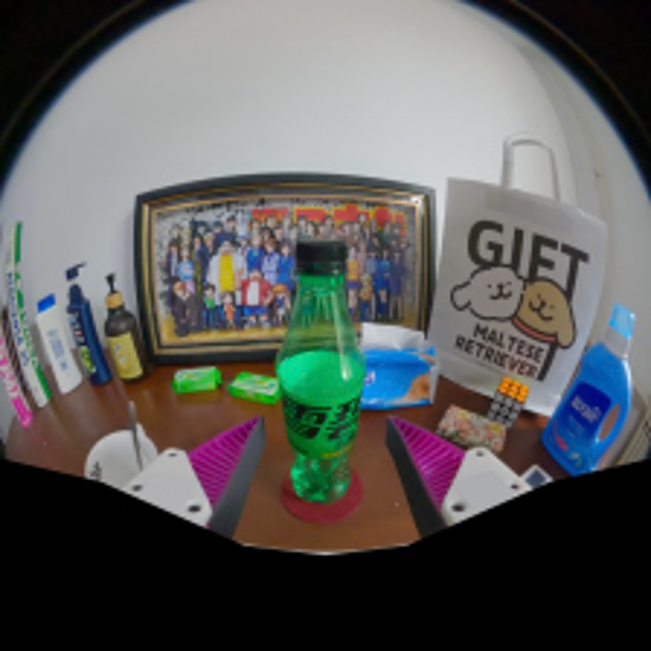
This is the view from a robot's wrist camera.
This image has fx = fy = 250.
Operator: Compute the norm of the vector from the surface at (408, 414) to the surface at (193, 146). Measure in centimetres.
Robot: About 65.2cm.
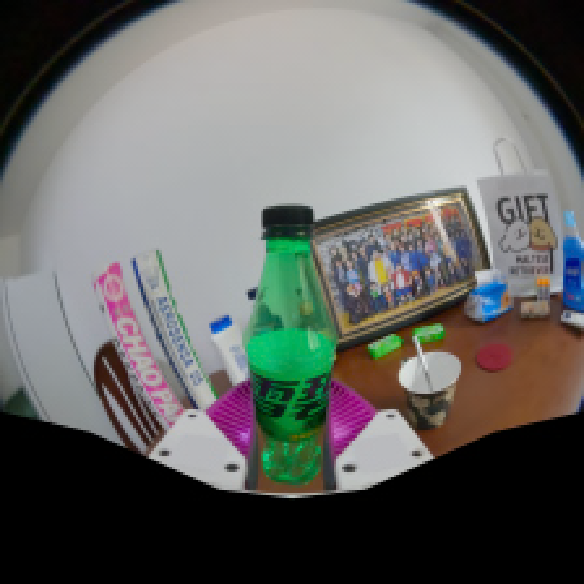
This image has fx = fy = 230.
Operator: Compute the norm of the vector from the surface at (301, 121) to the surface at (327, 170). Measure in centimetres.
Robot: About 20.2cm.
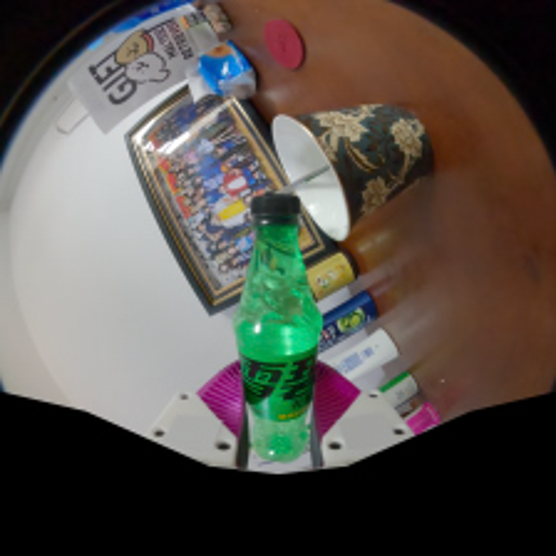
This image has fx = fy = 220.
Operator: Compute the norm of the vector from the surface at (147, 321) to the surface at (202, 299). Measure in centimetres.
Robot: About 25.0cm.
